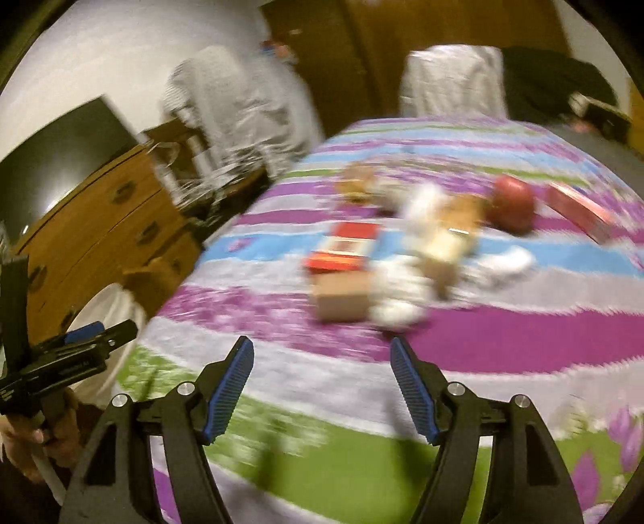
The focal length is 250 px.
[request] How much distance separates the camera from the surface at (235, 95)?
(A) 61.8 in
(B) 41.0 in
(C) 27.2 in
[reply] B
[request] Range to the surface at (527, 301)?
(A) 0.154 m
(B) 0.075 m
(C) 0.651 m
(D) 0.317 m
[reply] A
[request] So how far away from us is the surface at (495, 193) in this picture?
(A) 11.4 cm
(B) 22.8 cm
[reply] B
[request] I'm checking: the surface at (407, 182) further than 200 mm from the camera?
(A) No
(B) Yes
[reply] B
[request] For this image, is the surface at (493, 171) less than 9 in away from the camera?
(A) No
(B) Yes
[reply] A
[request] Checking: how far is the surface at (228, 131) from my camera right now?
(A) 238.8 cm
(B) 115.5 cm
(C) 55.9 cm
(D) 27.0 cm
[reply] B
